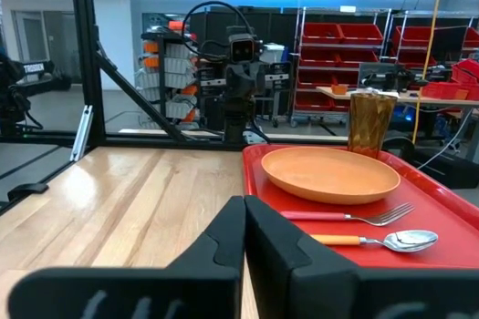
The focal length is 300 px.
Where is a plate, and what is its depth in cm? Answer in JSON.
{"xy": [330, 176], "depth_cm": 58.1}
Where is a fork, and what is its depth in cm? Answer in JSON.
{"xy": [390, 215], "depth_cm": 45.3}
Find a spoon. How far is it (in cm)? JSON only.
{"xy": [409, 241], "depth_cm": 37.0}
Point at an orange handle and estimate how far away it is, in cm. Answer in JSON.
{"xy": [344, 240], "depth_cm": 38.2}
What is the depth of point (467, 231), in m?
0.416
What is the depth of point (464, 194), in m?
2.443
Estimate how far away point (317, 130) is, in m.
3.703
